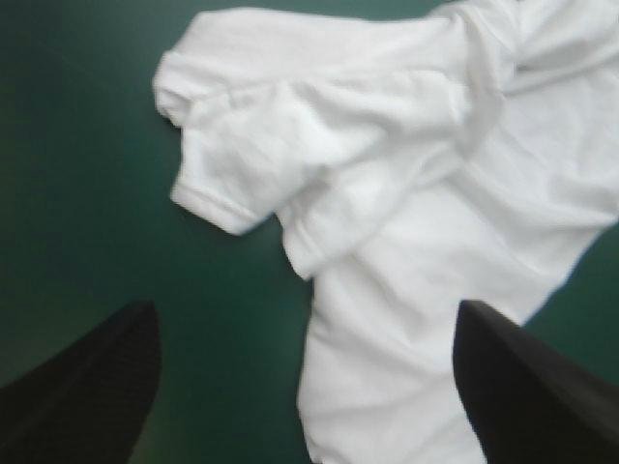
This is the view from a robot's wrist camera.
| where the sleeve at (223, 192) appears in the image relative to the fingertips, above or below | Above. |
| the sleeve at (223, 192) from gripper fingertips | 19 cm. |
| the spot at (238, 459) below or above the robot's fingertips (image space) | Below. |
